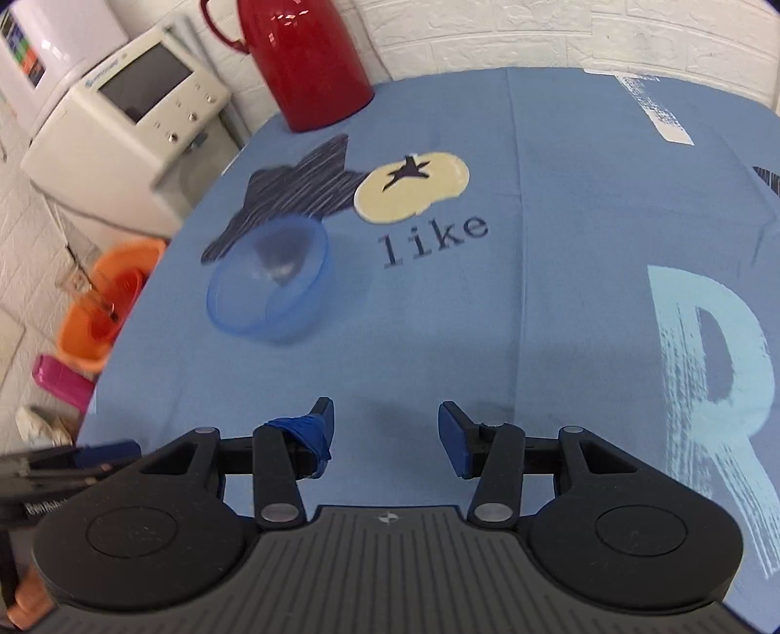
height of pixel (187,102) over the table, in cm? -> 11.6 centimeters
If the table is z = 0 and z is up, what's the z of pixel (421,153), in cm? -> 0.0 centimeters
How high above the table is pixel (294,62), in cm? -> 10.3 centimeters
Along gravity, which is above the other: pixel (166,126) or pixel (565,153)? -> pixel (166,126)
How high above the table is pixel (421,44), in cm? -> 5.2 centimeters
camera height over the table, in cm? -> 19.6 centimeters
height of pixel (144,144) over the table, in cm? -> 11.4 centimeters
